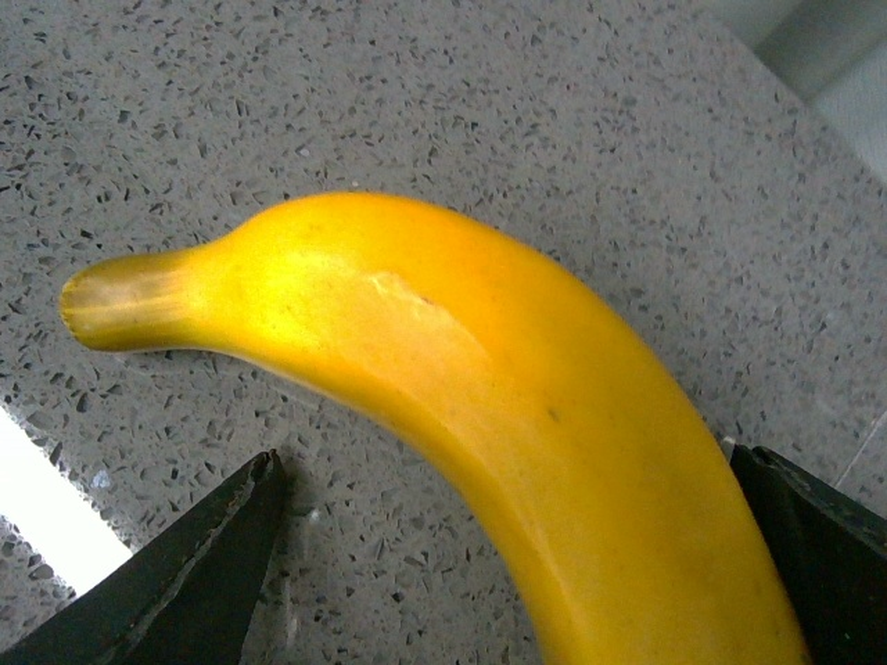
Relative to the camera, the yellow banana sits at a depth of 7.3 centimeters.
